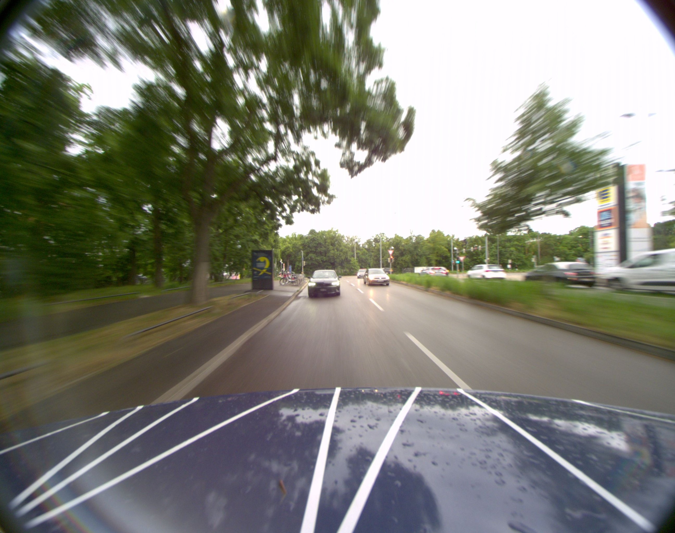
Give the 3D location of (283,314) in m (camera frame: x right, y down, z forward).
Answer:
(-2.02, 1.65, 8.65)

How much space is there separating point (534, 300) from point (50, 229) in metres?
24.2

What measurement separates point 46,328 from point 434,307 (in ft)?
38.3

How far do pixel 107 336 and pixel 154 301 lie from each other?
6031 millimetres

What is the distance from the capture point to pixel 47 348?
4426 millimetres

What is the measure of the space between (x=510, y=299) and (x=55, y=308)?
14396 millimetres

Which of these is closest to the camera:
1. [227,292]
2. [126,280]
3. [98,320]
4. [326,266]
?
[98,320]

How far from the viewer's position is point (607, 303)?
5.94 metres

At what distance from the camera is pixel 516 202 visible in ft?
27.5

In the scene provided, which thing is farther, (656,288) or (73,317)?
(656,288)

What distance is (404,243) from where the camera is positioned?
6818 cm

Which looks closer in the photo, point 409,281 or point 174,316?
point 174,316

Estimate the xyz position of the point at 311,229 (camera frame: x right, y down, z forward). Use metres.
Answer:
(-8.09, -11.44, 69.27)

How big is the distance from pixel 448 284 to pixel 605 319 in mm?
6689

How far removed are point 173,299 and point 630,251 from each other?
1316 inches

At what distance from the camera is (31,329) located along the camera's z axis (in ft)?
19.3

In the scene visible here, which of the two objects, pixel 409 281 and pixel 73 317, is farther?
pixel 409 281

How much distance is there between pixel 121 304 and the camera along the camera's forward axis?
9616 millimetres

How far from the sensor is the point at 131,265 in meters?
25.3

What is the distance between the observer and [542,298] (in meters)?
7.19

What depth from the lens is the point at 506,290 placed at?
344 inches

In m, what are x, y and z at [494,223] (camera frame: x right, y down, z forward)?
(6.14, -1.79, 9.34)

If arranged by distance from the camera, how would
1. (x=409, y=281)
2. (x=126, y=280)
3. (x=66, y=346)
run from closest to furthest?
1. (x=66, y=346)
2. (x=409, y=281)
3. (x=126, y=280)
